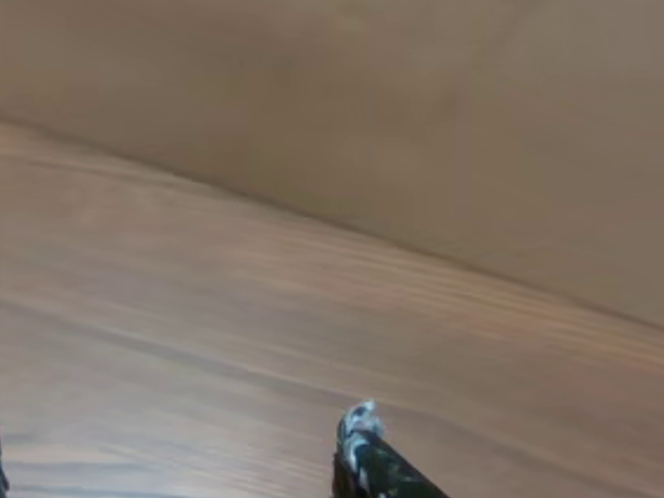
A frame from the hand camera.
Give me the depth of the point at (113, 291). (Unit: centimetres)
Estimated at 59.5 centimetres.
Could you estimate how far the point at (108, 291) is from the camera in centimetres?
59.3 centimetres.
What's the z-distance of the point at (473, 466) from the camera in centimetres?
66.3 centimetres, roughly.
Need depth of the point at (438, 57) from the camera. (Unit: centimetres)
Roughly 55.0 centimetres from the viewpoint.
